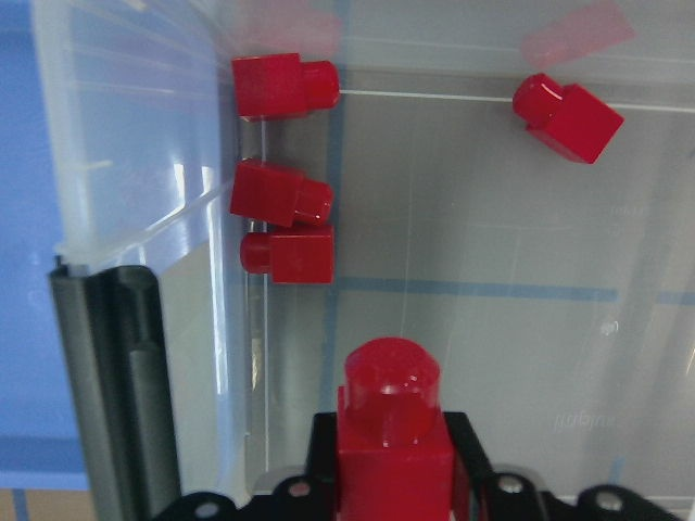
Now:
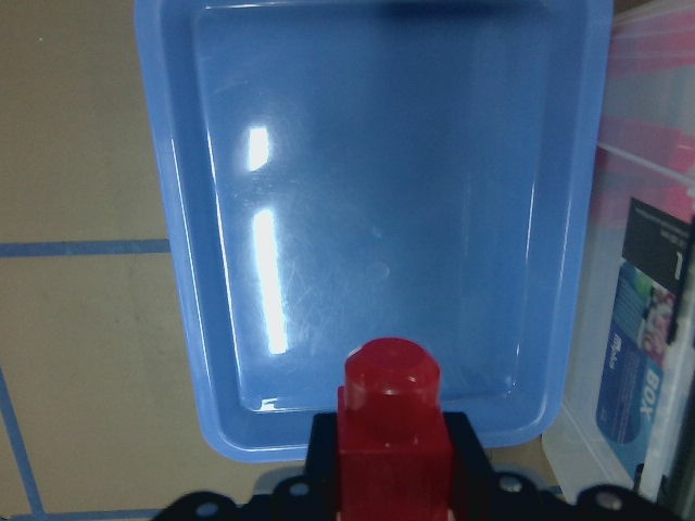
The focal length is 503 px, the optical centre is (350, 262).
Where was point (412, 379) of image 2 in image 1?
moved
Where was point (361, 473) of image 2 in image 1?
moved
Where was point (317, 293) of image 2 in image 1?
out of view
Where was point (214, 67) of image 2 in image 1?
out of view
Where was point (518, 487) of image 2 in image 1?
on the gripper
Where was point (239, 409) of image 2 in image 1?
out of view
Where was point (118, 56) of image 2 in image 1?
out of view
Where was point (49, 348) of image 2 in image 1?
out of view
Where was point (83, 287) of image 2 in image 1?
out of view
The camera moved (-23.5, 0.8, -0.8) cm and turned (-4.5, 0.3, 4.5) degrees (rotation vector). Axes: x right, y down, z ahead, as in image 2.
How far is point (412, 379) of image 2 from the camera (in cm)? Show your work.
Same point in image 1: it moved, so can't triangulate
Depth by eye ~ 13.6 cm
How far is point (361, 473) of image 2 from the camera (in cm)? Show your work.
Same point in image 1: it moved, so can't triangulate
Depth by eye ~ 13.5 cm
